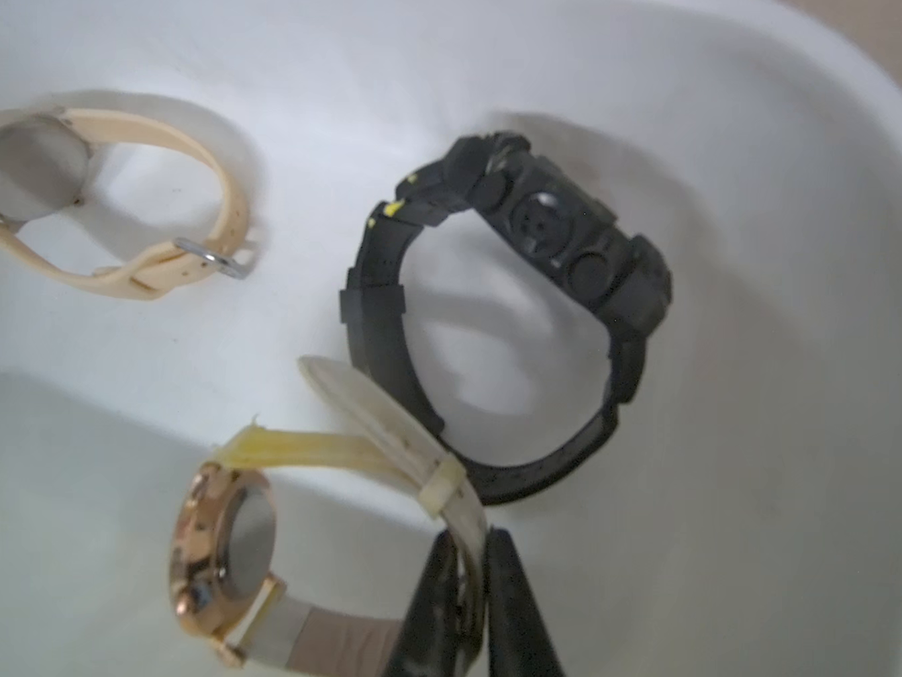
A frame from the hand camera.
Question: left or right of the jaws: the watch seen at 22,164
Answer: left

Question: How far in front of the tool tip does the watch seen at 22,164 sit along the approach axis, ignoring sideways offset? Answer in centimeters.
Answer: 7.7 centimeters

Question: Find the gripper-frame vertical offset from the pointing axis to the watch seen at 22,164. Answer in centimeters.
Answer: up 6.3 centimeters

